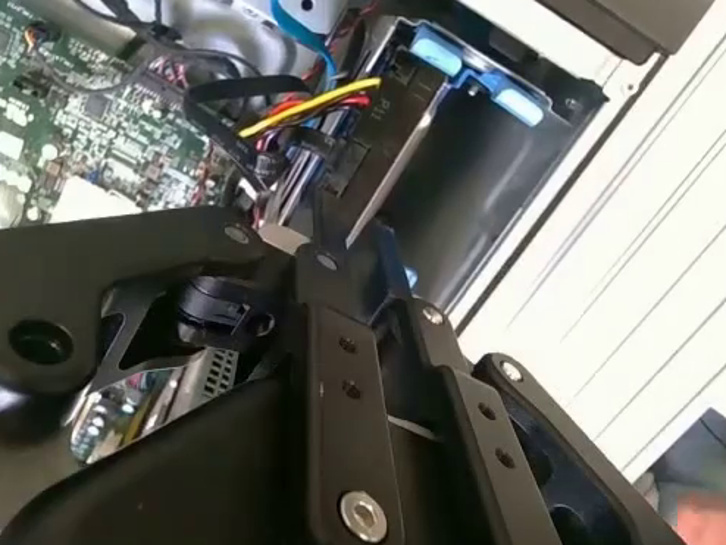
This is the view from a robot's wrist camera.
Q: what's the real distance the spot at pixel (x=11, y=91) to the spot at pixel (x=326, y=435)
A: 0.322 metres
Q: what's the real distance the spot at pixel (x=338, y=281) to the spot at pixel (x=651, y=404)
A: 0.417 metres
Q: what's the real distance the spot at pixel (x=357, y=419) to the spot at pixel (x=25, y=44)
A: 0.315 metres
Q: Depth estimate for the spot at pixel (x=338, y=281), please.
A: 0.113 metres
Q: Check whether the distance from the camera to the spot at pixel (x=326, y=435) is below 0.09 metres. (yes/no)
A: yes
Q: Which one's further back, the spot at pixel (x=378, y=166) or the spot at pixel (x=11, y=91)?
A: the spot at pixel (x=11, y=91)
